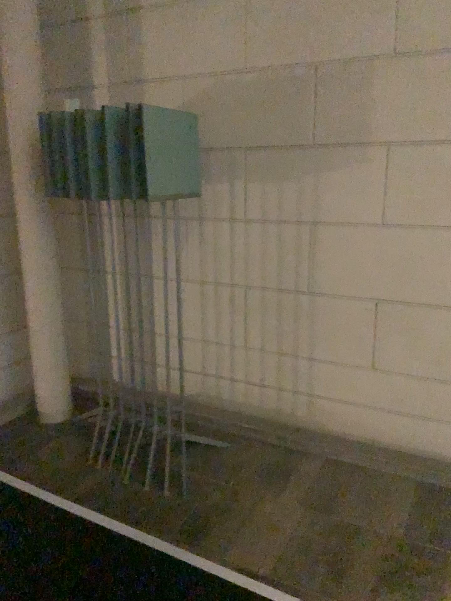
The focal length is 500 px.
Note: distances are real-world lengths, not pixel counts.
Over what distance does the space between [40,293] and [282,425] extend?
5.44 feet

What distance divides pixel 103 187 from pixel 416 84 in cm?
155

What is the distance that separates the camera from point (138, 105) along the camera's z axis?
2.32m

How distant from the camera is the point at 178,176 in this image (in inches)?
94.5

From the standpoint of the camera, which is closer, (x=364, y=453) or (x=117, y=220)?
(x=364, y=453)

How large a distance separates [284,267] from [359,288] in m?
0.44

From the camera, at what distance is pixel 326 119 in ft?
8.49

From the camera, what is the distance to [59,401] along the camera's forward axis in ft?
10.2

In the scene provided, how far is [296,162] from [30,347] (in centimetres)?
197

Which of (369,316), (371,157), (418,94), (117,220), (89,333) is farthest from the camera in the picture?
(89,333)

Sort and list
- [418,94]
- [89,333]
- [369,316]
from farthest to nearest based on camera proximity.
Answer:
[89,333] > [369,316] > [418,94]

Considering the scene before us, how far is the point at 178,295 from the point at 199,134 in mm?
1006

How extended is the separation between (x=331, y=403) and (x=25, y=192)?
85.0 inches

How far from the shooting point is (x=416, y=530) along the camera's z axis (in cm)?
217

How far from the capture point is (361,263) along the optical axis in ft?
8.75

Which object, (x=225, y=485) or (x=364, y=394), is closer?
(x=225, y=485)

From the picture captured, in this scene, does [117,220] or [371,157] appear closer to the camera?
[371,157]

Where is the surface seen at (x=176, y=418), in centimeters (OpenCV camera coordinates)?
(-31, 79, 317)

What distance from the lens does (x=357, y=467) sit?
2.62 meters

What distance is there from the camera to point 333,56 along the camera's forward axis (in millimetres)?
2506

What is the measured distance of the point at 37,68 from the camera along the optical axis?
275 centimetres

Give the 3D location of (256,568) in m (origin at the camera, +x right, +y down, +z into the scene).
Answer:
(0.12, 1.07, 1.96)

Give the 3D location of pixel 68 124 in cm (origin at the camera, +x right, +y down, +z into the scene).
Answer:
(-75, -81, 239)
